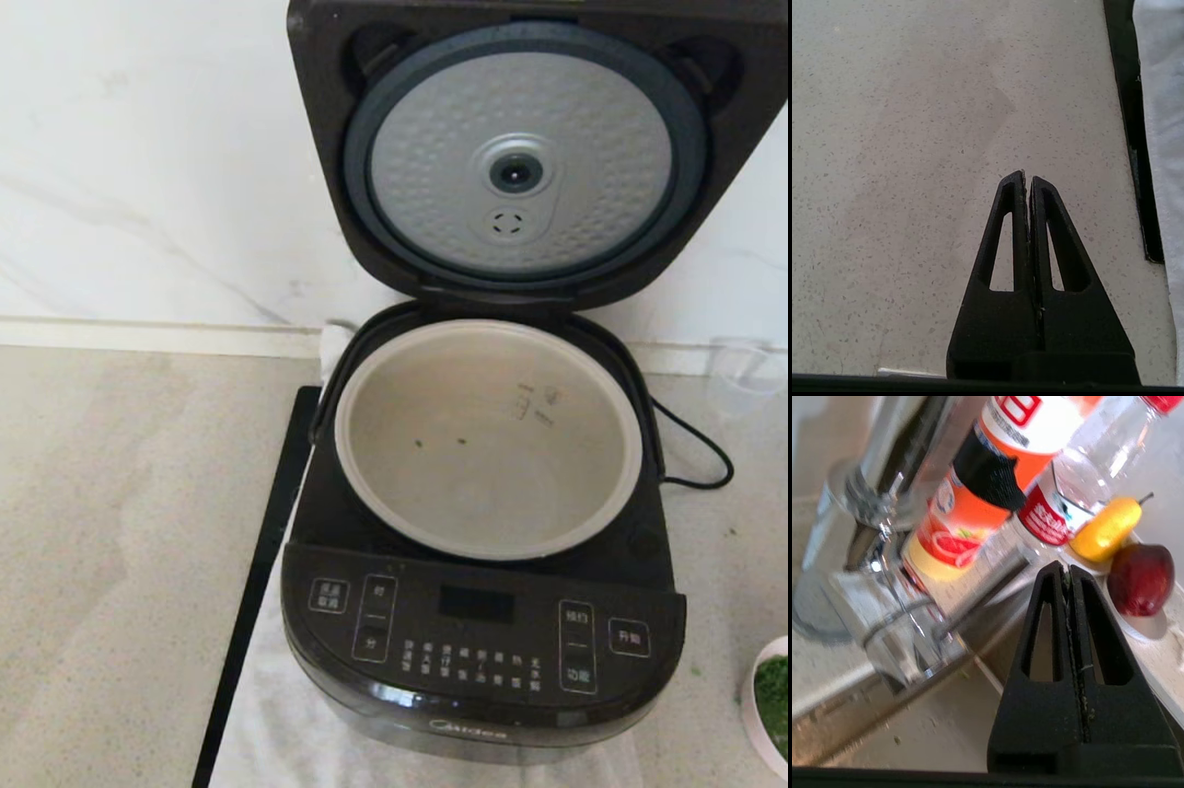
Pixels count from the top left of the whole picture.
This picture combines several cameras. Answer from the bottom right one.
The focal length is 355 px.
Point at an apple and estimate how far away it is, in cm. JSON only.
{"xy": [1140, 579], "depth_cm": 39.0}
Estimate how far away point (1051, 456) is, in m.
0.213
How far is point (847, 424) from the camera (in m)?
0.188
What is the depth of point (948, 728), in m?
0.463
